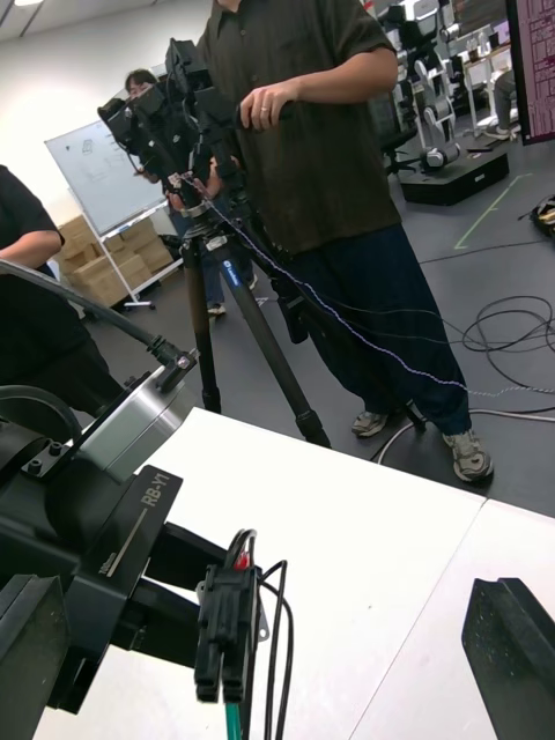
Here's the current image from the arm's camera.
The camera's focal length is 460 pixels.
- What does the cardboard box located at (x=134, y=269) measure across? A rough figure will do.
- Just about 273 millimeters.
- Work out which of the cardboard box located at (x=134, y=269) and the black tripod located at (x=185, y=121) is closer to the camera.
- The black tripod, by the look of it.
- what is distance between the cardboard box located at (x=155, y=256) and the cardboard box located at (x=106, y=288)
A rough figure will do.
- 674 millimeters or so.
